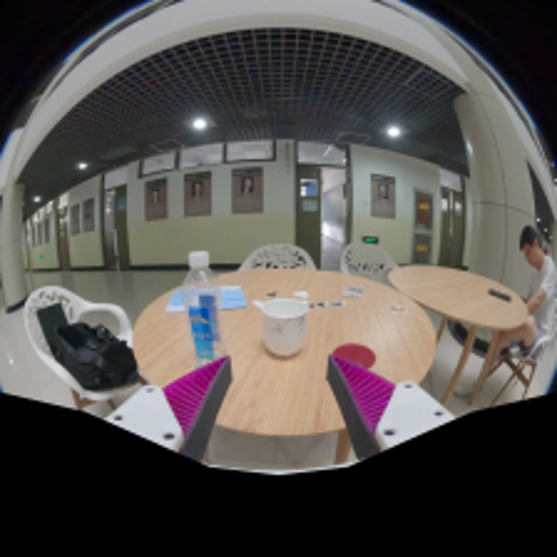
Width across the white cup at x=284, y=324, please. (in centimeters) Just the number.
7.5
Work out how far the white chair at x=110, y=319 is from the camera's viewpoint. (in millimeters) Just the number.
2025
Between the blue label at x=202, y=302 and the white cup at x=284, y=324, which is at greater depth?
white cup
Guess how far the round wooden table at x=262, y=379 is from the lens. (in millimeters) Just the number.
360
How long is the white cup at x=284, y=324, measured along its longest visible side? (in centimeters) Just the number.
11.8
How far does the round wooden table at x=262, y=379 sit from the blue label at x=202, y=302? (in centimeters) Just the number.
17.3
